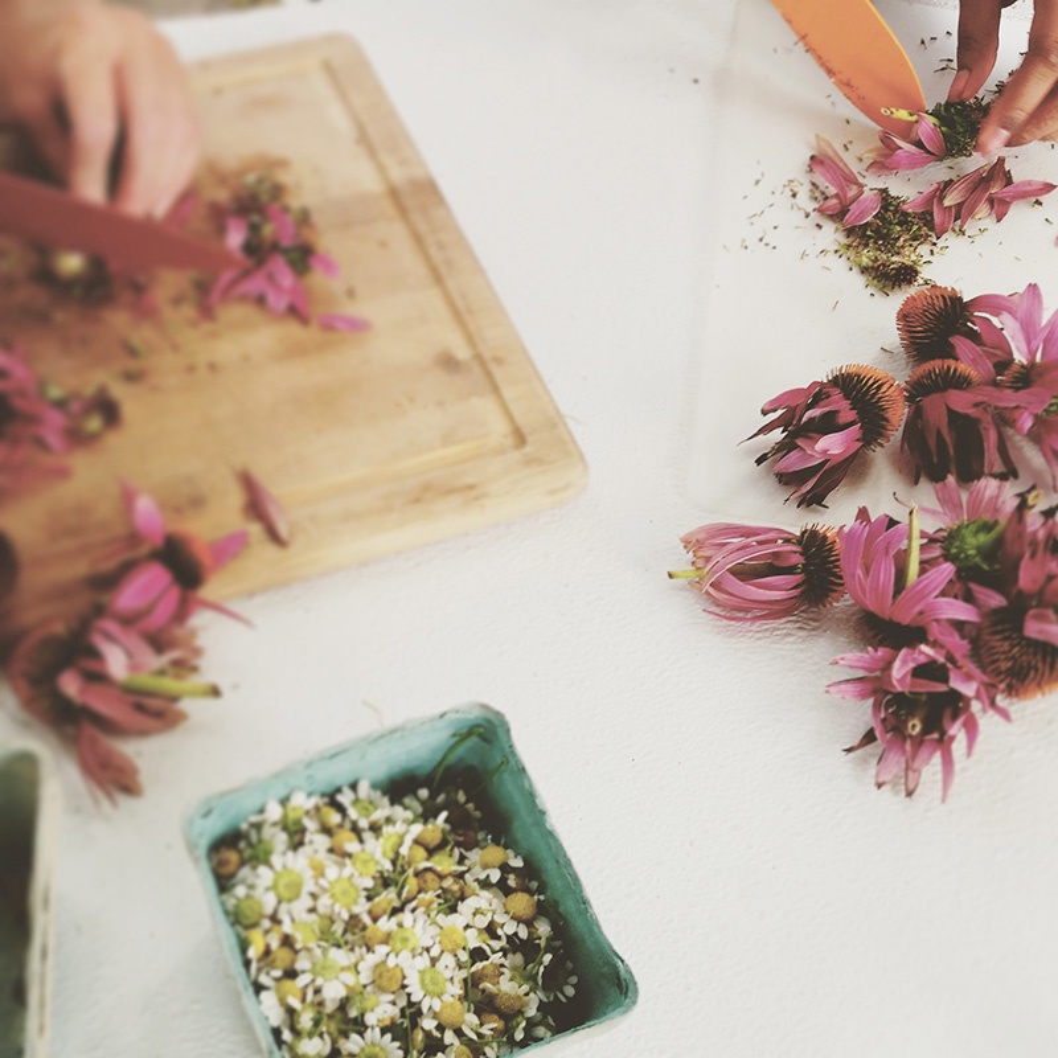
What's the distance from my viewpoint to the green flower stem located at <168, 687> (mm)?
442mm
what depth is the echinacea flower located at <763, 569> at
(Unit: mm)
497mm
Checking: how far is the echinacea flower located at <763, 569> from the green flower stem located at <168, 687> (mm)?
179mm
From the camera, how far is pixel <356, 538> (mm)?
483mm
